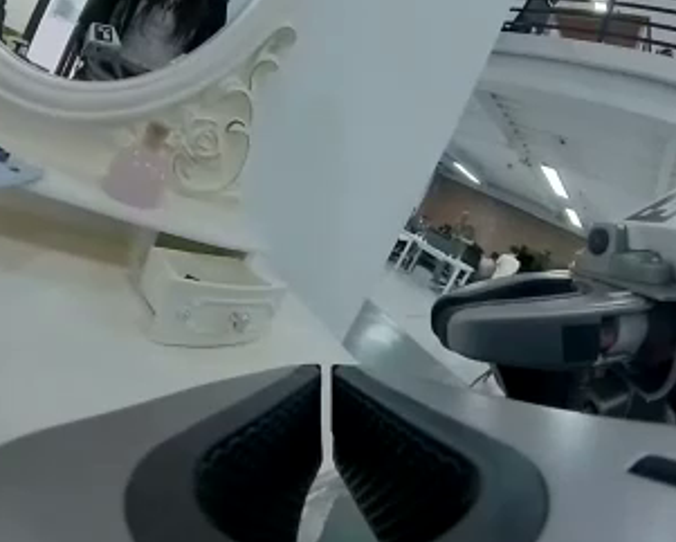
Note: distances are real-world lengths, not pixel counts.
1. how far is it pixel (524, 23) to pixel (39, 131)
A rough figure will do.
Straight line: 4.0 metres.
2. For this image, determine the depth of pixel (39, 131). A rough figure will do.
Its depth is about 0.3 metres.
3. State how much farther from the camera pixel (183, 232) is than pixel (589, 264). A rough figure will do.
The gap is 0.2 metres.
